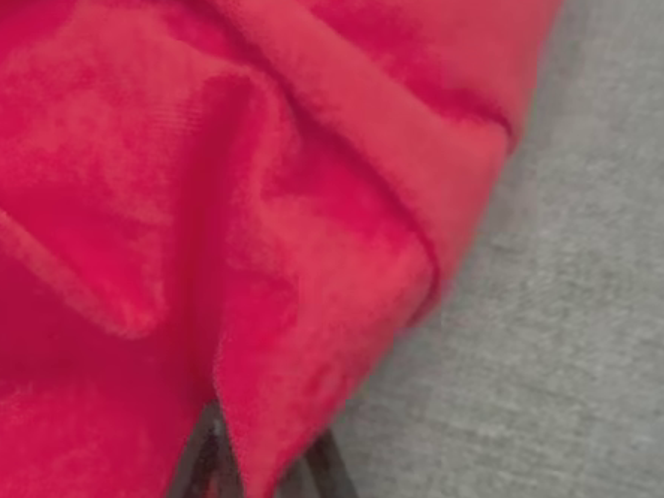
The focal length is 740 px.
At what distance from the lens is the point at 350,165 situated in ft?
0.328

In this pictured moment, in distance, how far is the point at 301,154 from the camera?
100 millimetres

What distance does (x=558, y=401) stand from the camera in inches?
3.83

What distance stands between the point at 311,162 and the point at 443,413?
38 millimetres

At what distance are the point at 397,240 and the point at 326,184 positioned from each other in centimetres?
1.2

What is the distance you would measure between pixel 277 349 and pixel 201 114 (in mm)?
33

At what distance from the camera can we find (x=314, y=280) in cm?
9.1

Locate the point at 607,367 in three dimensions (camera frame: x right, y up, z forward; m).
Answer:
(0.036, -0.016, 0.099)

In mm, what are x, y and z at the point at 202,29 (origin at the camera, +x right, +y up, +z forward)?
(-18, 30, 104)

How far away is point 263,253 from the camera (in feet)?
0.305

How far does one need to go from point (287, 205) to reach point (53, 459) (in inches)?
1.84

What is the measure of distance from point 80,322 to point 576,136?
0.079 metres

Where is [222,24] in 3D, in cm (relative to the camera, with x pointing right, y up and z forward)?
(-1.5, 3.0, 10.4)

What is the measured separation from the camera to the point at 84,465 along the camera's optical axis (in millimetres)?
94

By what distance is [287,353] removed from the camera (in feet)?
0.286

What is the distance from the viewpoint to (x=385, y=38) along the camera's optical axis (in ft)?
0.353

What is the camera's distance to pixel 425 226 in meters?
0.097

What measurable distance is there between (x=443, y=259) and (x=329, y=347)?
0.067ft
